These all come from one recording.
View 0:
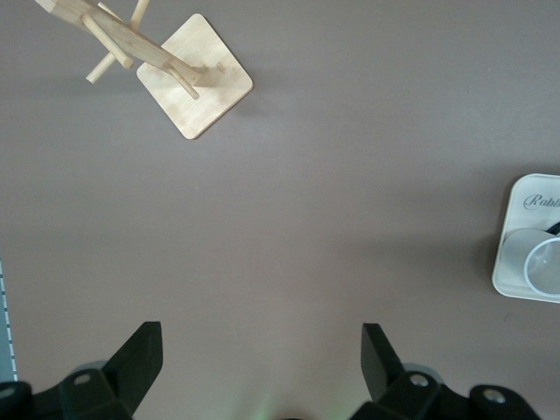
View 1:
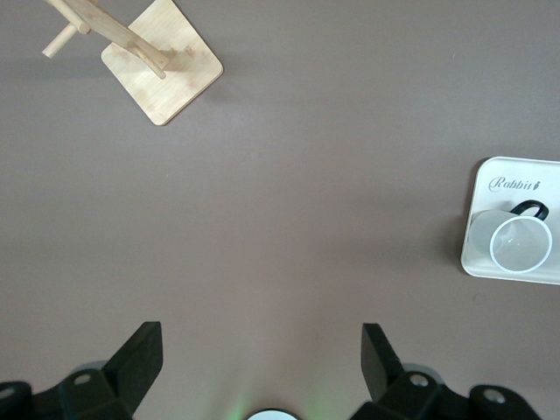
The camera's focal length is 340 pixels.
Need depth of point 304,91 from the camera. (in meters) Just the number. 0.600
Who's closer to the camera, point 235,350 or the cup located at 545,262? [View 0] cup located at 545,262
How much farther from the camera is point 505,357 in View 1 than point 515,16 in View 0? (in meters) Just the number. 0.122
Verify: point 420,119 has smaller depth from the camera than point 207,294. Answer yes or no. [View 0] Yes.
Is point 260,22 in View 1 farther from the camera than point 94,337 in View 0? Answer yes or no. No.
